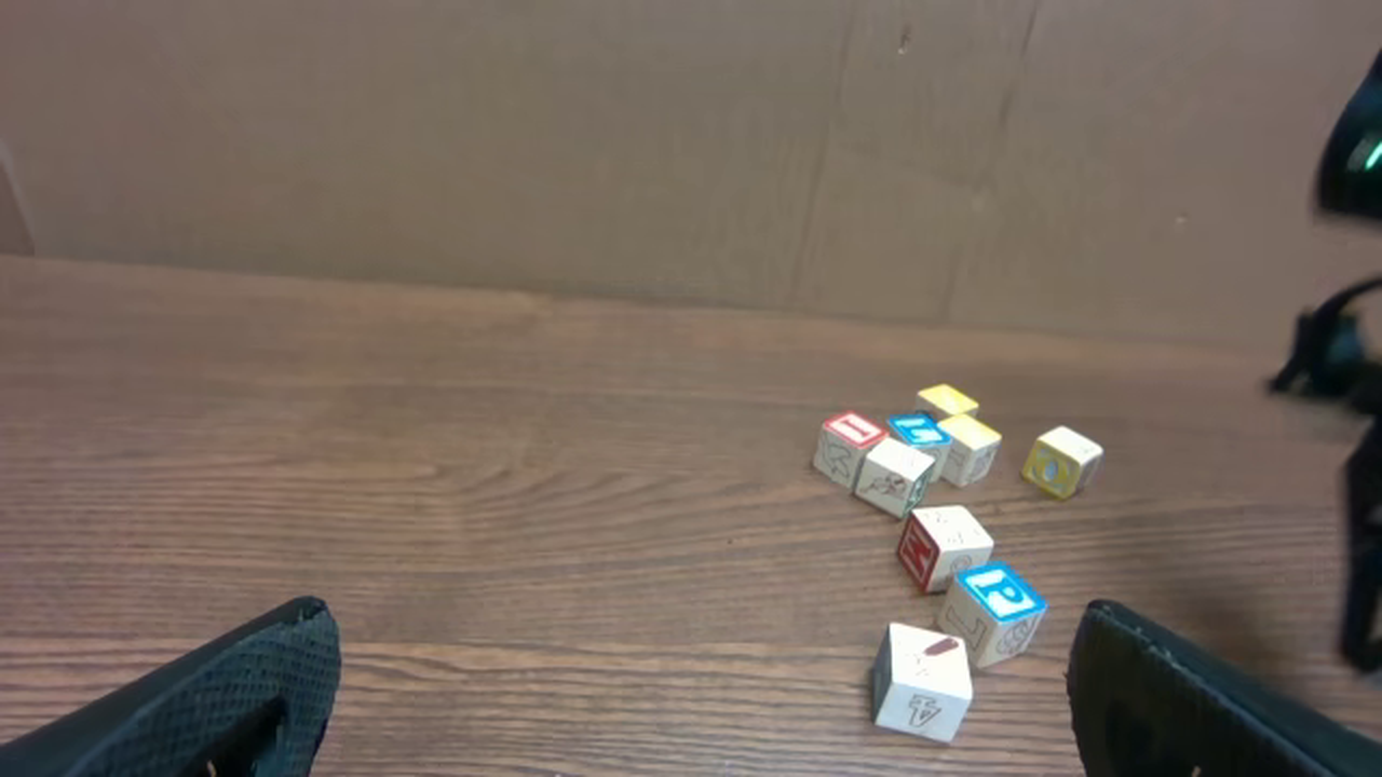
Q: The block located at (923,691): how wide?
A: 0.037 metres
